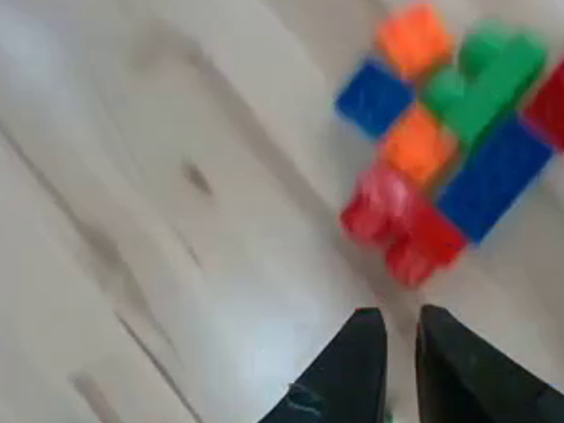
[request] In a NumPy image array indexed as img[row, col] with row 0 at the top, is the row index of the green block at pixel (496, 90) smaller than that of the blue block at pixel (513, 154)?
[reply] Yes.
[request] In normalised coordinates running from -1 at the right edge to +1 at the left edge, is the orange brick at pixel (413, 36)'s horizontal coordinate negative or positive?
[reply] Negative.
[request] Is the orange brick at pixel (413, 36) most distant from the left or right edge of the photo?
[reply] Left.
